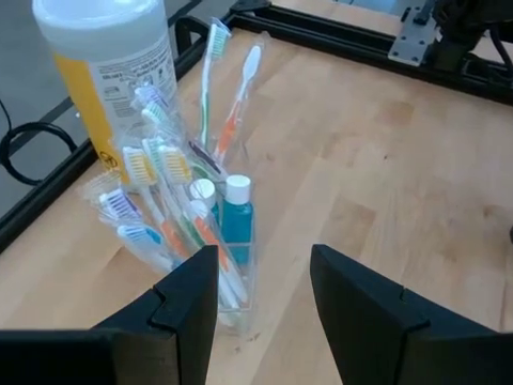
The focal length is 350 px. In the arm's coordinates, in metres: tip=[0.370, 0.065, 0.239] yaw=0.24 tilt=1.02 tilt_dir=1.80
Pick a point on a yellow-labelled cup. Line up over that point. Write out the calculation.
Yellow-labelled cup: pixel (113, 64)
Going straight down, the gripper lands: below the image
Gap right in the image ≈ -0.104 m
Gap up in the image ≈ 0.206 m
Image right, in the arm's axes = (cos(yaw), sin(yaw)) = (cos(0.24), sin(0.24)) = (0.971, 0.238)
Image up, in the arm's axes = (-sin(yaw), cos(yaw)) = (-0.238, 0.971)
Move = gap right * image right + gap up * image up = -0.104 * (0.971, 0.238) + 0.206 * (-0.238, 0.971) = (-0.150, 0.175) m
Target = tip + move = (0.370, 0.065) + (-0.150, 0.175) = (0.220, 0.240) m
Length of the move = sqrt((-0.150)^2 + 0.175^2) = 0.230 m
Lined up to begin with (within 0.02 m)? 0.230 >= 0.02, so no
